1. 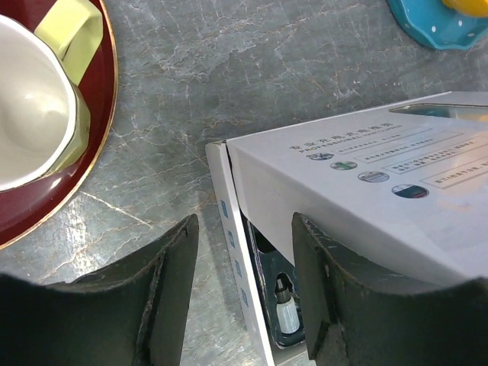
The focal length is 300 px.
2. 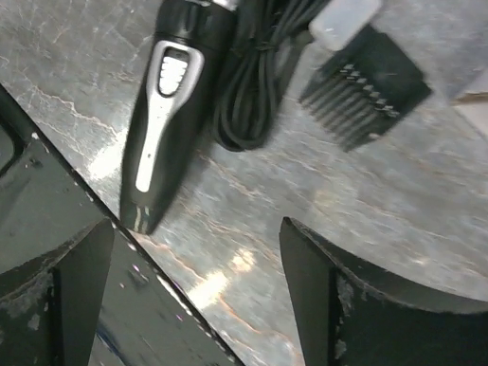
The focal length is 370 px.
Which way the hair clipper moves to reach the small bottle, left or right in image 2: right.
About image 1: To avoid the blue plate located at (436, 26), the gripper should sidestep left.
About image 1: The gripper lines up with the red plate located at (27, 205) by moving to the left.
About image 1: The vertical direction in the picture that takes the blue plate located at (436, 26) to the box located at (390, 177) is down.
